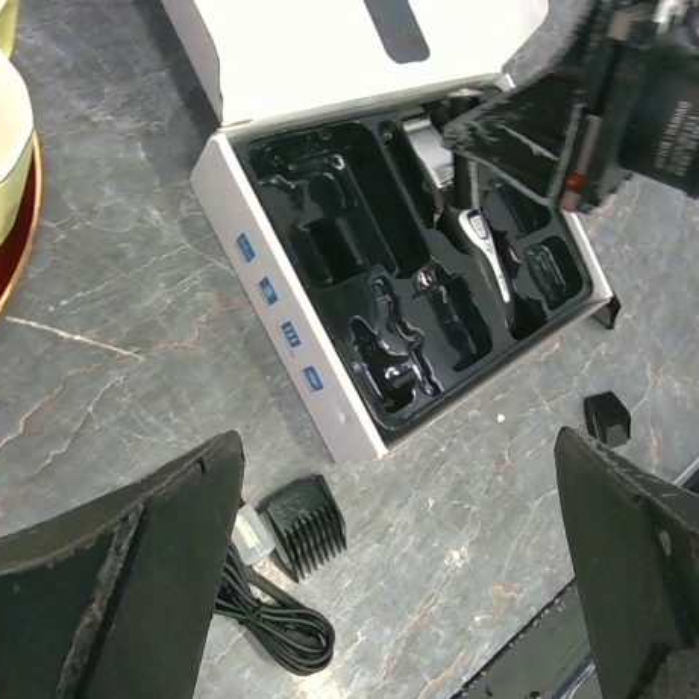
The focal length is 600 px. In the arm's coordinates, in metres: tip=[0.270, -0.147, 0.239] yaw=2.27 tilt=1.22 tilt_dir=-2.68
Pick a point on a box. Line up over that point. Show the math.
Box: at (387, 317)
Spot straight below the gripper: (186, 492)
Gap right in the image ≈ 0.102 m
Gap up in the image ≈ 0.109 m
Image right, in the arm's axes = (cos(yaw), sin(yaw)) = (cos(2.27), sin(2.27)) = (-0.644, 0.765)
Image up, in the arm's axes = (-sin(yaw), cos(yaw)) = (-0.765, -0.644)
Move = gap right * image right + gap up * image up = 0.102 * (-0.644, 0.765) + 0.109 * (-0.765, -0.644) = (-0.149, 0.008) m
Goal = tip + move = (0.270, -0.147) + (-0.149, 0.008) = (0.121, -0.139) m
Distance to move = sqrt((-0.149)^2 + 0.008^2) = 0.149 m
Lined up before moving (within 0.02 m)? 0.149 >= 0.02, so no
